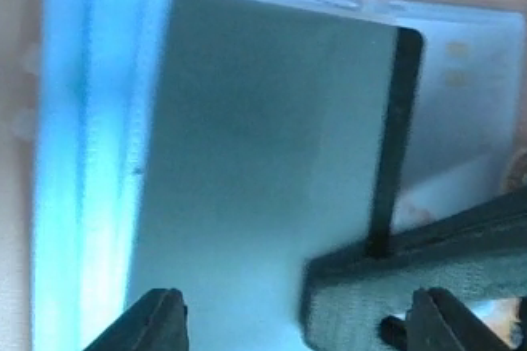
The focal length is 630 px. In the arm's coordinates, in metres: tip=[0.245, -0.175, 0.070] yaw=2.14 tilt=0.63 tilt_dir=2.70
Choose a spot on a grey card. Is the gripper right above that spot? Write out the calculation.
Grey card: pixel (276, 161)
Where the gripper would land: (190, 248)
Gap right in the image ≈ 0.017 m
Gap up in the image ≈ 0.018 m
Image right, in the arm's axes = (cos(yaw), sin(yaw)) = (cos(2.14), sin(2.14)) = (-0.539, 0.842)
Image up, in the arm's axes = (-sin(yaw), cos(yaw)) = (-0.842, -0.539)
Move = gap right · image right + gap up · image up = 0.017 · (-0.539, 0.842) + 0.018 · (-0.842, -0.539) = (-0.024, 0.005) m
Target = tip + move = (0.245, -0.175) + (-0.024, 0.005) = (0.221, -0.170) m
Length of the move = √((-0.024)² + 0.005²) = 0.025 m
Lined up (within 0.02 m)? 0.025 ≥ 0.02, so no
